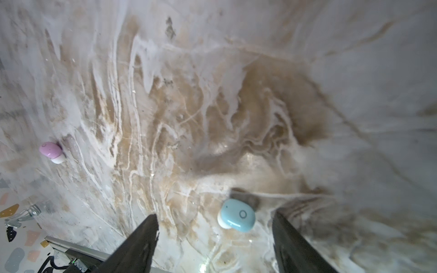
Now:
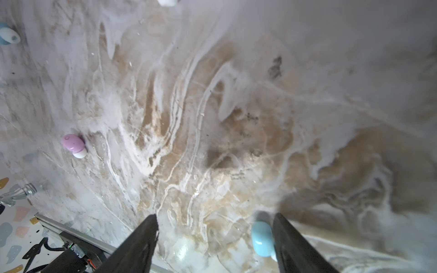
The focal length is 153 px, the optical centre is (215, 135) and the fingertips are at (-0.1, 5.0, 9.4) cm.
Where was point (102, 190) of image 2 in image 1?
[85, 195]
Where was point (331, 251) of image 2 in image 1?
[269, 205]
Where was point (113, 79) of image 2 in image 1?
[65, 78]
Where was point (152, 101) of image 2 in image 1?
[96, 91]
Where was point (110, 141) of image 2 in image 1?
[79, 140]
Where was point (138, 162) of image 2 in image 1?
[103, 156]
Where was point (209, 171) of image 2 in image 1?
[155, 147]
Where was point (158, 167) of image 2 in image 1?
[118, 156]
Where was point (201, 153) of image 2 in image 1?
[144, 130]
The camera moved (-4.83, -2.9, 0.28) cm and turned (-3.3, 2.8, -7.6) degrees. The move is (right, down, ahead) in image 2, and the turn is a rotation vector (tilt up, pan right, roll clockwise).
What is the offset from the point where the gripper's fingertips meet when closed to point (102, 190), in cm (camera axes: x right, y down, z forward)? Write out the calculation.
Match in image 1: (85, 195)
Lens distortion: small
With the camera's turn undone = (85, 195) rotated by (3.3, -2.8, 7.6) degrees = (68, 169)
Disparity in x = 68 - 102 = -34 px
Pixels from centre = 68 - 215 = -147 px
Depth = (focal length * move right - pixels from centre * move ahead) / disparity = (153 * (-4.83) - (-147) * 0.28) / (-34) = (-738.99 - (-41.16)) / (-34) = -697.83 / (-34) = 20.5 cm
Right of the camera ≈ -15.3 cm
Down from the camera ≈ 7.0 cm
Offset = (right, down, depth) - fingertips = (-15.3, 7.0, 20.5) - (-0.1, 5.0, 9.4) = (-15.2, 2.0, 11.1) cm
If I closed now, would that point be between the fingertips? no
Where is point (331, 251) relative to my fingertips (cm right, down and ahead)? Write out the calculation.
Match in image 1: (269, 205)
Lens distortion: small
With the camera's turn undone = (269, 205) rotated by (3.3, -2.8, 7.6) degrees = (251, 199)
Disparity in x = 251 - 331 = -80 px
Pixels from centre = 251 - 215 = 36 px
Depth = (focal length * move right - pixels from centre * move ahead) / disparity = (153 * (-4.83) - 36 * 0.28) / (-80) = (-738.99 - 10.08) / (-80) = -749.07 / (-80) = 9.4 cm
Right of the camera ≈ 7.1 cm
Down from the camera ≈ 6.7 cm
Offset = (right, down, depth) - fingertips = (7.1, 6.7, 9.4) - (-0.1, 5.0, 9.4) = (7.2, 1.7, 0.0) cm
If I closed now, would that point be between the fingertips? no
